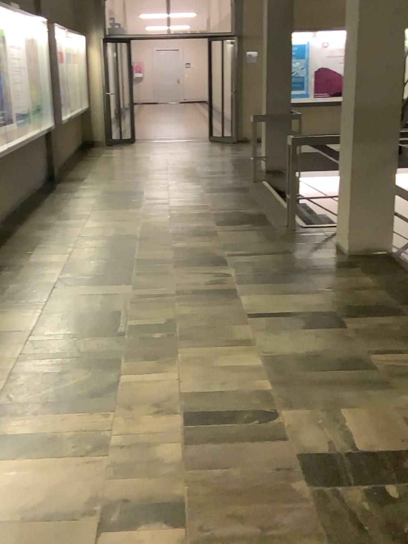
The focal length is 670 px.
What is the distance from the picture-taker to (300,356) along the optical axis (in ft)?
12.0

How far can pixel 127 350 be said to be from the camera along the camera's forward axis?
12.3 ft

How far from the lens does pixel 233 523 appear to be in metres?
2.32

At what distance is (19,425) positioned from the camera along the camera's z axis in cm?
297

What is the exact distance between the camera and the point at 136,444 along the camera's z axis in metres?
2.82

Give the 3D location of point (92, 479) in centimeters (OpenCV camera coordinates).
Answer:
(-43, 79, 258)

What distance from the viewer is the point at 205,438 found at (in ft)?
9.40

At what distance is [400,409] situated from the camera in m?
3.08

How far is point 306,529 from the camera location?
229 centimetres

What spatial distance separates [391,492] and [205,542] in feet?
2.39

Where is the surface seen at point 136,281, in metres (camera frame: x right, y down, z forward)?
(-0.49, 0.07, 4.87)

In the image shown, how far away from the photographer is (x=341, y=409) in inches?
121

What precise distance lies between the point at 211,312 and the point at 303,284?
2.78ft

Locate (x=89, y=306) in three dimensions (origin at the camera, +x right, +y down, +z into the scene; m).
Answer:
(-0.76, 0.23, 4.41)

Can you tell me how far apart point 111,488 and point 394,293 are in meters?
2.72
